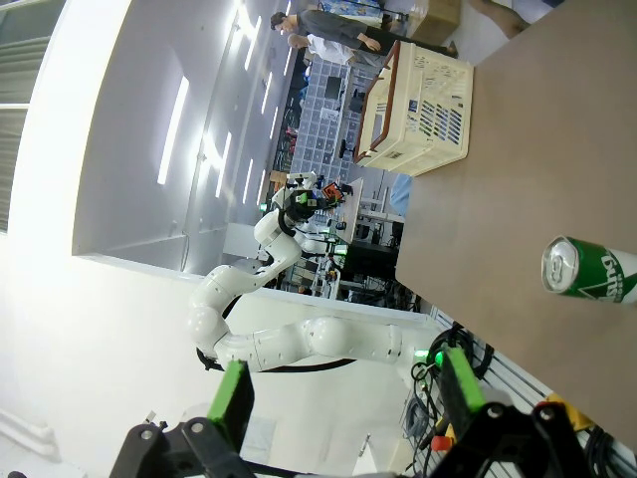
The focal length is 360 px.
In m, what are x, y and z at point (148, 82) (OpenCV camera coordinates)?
(-1.311, -1.244, 2.307)

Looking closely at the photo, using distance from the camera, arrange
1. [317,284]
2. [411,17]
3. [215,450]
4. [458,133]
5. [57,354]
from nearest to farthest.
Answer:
[215,450] < [458,133] < [57,354] < [317,284] < [411,17]

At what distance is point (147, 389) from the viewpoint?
1.900 meters

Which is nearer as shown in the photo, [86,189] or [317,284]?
[86,189]

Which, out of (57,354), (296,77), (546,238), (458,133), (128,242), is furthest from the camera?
(296,77)

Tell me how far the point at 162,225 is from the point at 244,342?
2.700m

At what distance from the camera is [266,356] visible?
0.918m

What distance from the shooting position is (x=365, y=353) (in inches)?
37.63

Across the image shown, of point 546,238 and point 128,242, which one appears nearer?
point 546,238

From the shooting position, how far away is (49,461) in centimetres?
194.2

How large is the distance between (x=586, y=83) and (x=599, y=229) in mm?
204

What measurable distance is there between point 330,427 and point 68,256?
1.893 metres

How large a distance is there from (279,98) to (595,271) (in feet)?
21.226

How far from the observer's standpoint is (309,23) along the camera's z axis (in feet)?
8.447

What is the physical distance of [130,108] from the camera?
215.9 cm

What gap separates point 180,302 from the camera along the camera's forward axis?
6.060 feet

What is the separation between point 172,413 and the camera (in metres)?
1.933

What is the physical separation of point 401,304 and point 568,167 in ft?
10.049

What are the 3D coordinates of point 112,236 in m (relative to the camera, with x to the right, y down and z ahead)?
(-1.501, -0.078, 2.285)

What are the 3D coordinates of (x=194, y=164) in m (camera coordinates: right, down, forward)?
(-1.434, -0.923, 3.794)

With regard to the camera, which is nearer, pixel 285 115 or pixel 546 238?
pixel 546 238

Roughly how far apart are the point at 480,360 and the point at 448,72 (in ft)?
2.193

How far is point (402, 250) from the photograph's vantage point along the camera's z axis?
1.125m
